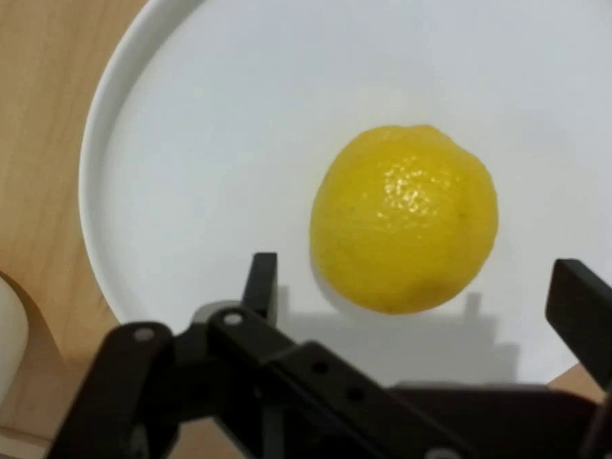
Operator: Measure the width of the lemon from the image. I need it in centimeters. Reply in plain English.
Robot: Around 6.6 cm, I'd say.
Operator: Estimate how far the white plate seen at (274, 57) lies from the lemon seen at (405, 206) in the physical scene. I need it in centimeters. Reply in plain English.
Robot: Estimated: 7.4 cm.
